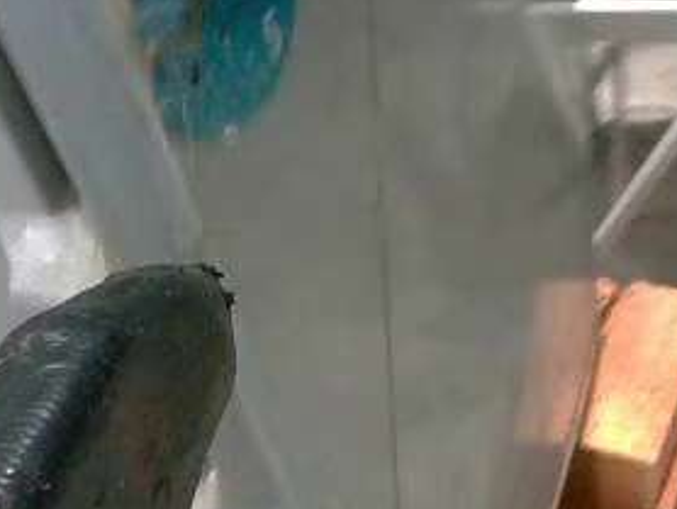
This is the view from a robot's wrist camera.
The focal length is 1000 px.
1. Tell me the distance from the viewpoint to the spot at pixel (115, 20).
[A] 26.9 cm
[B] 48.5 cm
A
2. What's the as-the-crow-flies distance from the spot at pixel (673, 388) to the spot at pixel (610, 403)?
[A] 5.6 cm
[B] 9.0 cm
A
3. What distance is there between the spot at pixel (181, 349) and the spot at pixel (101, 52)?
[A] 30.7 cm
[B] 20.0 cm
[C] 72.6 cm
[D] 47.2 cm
B
